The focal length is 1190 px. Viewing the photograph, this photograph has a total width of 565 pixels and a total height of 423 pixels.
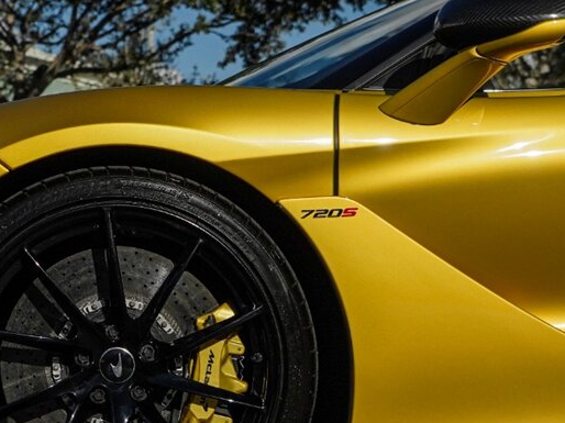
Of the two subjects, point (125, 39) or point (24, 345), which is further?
point (125, 39)

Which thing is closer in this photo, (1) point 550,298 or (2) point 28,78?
(1) point 550,298

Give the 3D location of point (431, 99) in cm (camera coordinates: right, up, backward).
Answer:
(28, 22, -230)

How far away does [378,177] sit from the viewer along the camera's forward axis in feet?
7.37

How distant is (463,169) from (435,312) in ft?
0.91

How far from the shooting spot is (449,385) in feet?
7.28

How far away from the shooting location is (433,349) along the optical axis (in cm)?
221

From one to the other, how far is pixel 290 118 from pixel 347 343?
44cm

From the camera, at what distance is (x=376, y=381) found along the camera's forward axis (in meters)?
2.20

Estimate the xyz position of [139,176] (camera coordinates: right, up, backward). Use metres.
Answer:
(-0.27, 0.07, -2.25)

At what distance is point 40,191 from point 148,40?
20913mm

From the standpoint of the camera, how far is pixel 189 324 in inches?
88.5

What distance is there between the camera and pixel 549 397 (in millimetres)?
2252

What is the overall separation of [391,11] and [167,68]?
22392mm

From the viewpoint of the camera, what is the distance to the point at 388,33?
2.67 metres

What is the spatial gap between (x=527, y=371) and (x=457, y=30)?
0.65 meters

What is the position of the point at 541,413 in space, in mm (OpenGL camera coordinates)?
(479, -375, -2249)

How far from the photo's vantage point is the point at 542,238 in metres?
2.28

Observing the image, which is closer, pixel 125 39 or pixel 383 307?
pixel 383 307

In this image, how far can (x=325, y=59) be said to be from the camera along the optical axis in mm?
2722

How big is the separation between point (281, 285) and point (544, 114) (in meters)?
0.62
